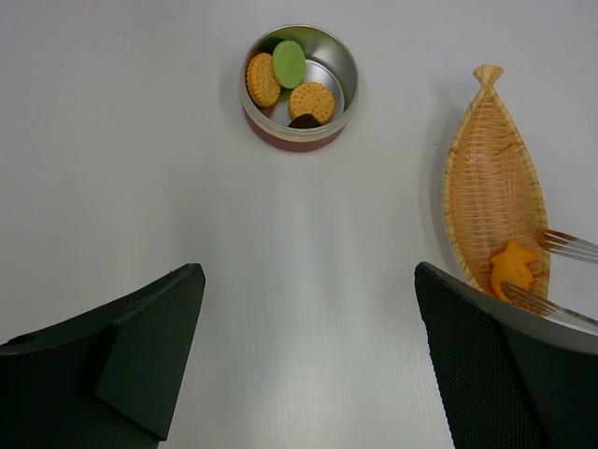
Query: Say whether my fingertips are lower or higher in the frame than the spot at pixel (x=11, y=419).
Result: In the frame, the fingertips appear higher than the spot at pixel (x=11, y=419).
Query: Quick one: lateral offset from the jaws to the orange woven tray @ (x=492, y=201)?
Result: Should be 0.198 meters to the right.
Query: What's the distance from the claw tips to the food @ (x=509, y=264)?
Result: Around 0.288 meters to the food @ (x=509, y=264).
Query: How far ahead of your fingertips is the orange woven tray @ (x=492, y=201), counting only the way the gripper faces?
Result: About 0.188 meters along the axis.
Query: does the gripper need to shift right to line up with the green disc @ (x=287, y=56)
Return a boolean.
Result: False
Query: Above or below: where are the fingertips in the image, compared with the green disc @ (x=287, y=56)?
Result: The fingertips appear below the green disc @ (x=287, y=56) in the image.
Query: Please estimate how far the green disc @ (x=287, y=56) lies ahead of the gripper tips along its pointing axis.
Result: Approximately 0.275 meters.
